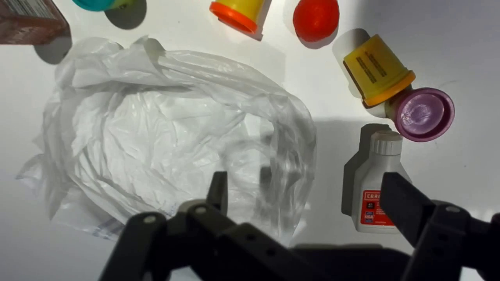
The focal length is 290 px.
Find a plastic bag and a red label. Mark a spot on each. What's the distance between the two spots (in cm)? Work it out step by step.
Plastic bag: at (162, 117), depth ≈ 35.2 cm
Red label: at (374, 217), depth ≈ 32.1 cm
Offset across the image ≈ 27.2 cm
Depth offset = 35.2 - 32.1 = 3.1 cm
Distance = √(offset across the image² + depth offset²) = √(27.2² + 3.1²) = 27.4 cm
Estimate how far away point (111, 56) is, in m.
0.275
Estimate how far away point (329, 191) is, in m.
0.367
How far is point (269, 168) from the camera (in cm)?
36.3
